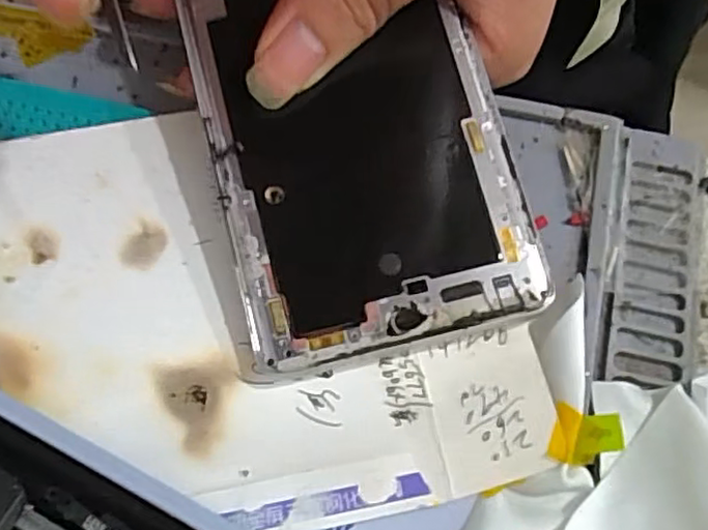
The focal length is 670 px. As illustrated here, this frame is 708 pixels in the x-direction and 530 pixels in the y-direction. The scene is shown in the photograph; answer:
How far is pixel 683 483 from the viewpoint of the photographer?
0.148 metres

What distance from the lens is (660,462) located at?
152mm

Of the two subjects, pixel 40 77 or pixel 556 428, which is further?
pixel 40 77

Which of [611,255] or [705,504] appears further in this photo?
[611,255]

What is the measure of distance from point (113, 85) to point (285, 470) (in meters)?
0.128

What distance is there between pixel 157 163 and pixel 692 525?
15.9cm

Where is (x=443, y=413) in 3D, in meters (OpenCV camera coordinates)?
(0.021, 0.036, 0.157)

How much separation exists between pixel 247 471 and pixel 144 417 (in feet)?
0.093

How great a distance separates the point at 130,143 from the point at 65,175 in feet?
0.064

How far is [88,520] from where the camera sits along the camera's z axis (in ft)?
0.451

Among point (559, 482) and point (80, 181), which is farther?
point (80, 181)

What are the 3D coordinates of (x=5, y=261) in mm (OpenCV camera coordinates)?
(-92, -1, 174)

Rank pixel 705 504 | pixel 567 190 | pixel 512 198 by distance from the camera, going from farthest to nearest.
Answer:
pixel 567 190 → pixel 512 198 → pixel 705 504

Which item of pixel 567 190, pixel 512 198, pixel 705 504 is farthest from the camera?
pixel 567 190

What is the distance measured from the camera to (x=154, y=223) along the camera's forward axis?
17.8 centimetres

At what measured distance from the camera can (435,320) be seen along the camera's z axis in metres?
0.160

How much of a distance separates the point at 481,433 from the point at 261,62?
4.15 inches

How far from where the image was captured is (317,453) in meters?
0.155

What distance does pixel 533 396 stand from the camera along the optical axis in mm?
156

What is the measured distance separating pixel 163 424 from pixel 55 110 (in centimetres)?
10.1

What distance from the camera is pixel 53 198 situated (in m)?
0.181

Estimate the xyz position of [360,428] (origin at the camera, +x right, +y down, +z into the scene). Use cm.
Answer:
(0.1, 3.9, 15.7)

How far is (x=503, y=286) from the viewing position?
162 mm
